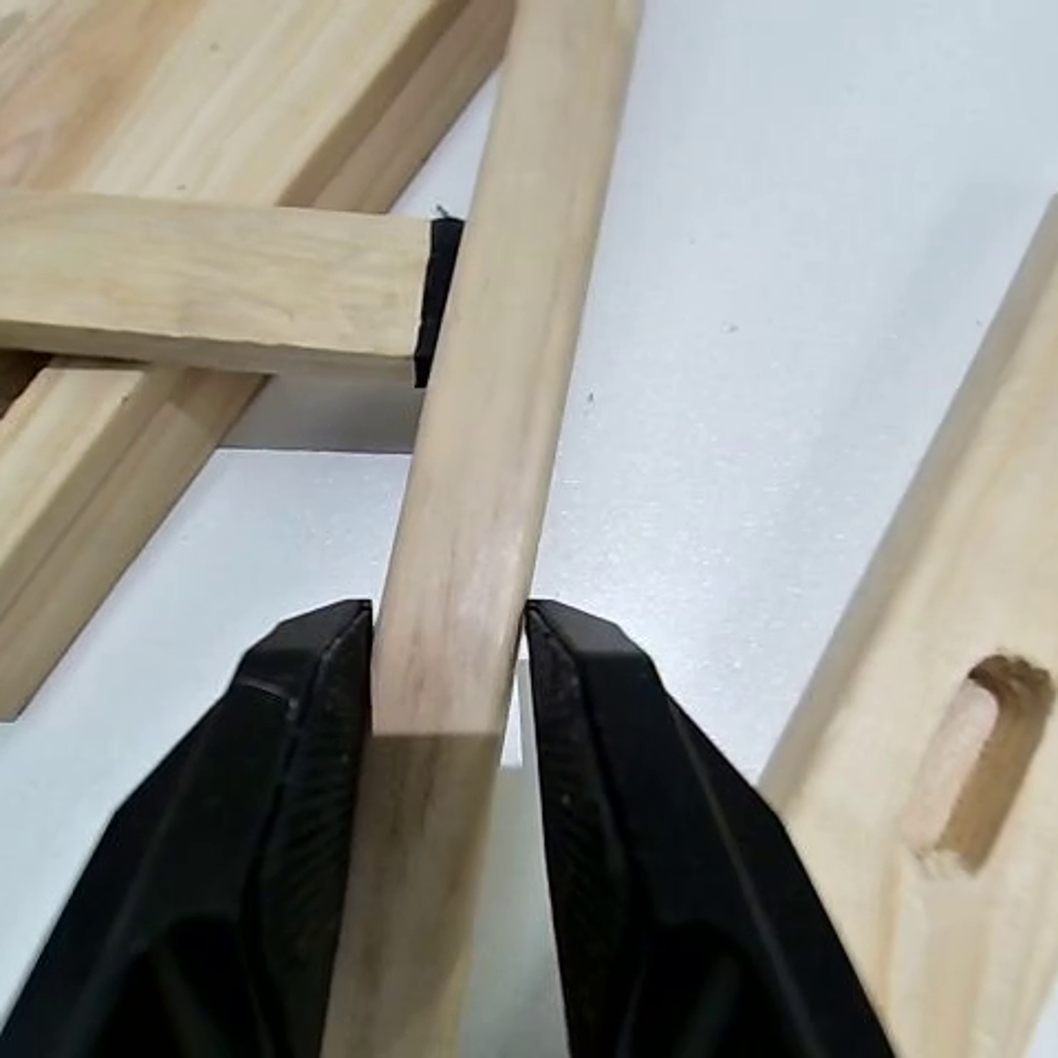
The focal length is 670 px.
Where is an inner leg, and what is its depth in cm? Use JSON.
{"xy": [501, 331], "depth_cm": 10.2}
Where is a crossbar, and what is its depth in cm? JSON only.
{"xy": [84, 274], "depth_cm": 11.3}
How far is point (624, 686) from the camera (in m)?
0.071
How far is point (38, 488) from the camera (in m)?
0.114
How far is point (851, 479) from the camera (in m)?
0.122
